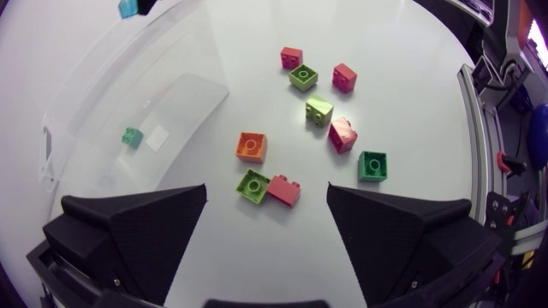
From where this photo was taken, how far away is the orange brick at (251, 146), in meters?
I'd say 0.242m.
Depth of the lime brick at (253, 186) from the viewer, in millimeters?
Roughly 221mm from the viewpoint.
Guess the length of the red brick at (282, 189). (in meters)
Roughly 0.033m at its longest.
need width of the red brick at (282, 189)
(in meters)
About 0.021m across.
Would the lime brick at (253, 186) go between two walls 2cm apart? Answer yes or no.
No.
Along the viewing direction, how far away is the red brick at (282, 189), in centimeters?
Somewhere near 19.4cm.
